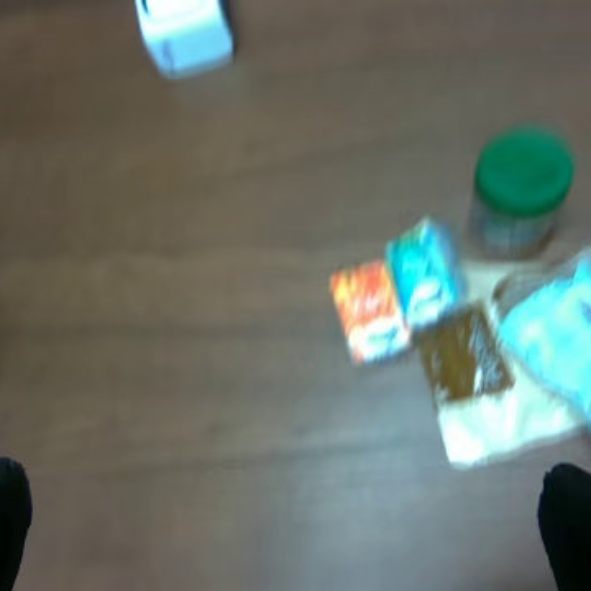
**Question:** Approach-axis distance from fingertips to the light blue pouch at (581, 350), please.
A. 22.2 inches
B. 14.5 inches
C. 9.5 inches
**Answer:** C

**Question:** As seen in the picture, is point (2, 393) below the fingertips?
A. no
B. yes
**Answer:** A

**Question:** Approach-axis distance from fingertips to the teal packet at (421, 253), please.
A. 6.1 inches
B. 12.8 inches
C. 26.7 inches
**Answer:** B

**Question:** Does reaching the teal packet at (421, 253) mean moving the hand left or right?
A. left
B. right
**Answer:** B

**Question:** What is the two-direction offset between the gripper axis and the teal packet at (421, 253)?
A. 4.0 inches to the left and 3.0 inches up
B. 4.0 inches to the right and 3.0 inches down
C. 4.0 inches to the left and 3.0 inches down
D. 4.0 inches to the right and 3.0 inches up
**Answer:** B

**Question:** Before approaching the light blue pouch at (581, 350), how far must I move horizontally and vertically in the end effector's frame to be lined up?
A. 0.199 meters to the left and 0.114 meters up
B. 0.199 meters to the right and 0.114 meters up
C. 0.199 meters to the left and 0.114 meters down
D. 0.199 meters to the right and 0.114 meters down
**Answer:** D

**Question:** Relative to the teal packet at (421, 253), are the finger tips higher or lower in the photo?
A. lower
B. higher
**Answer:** A

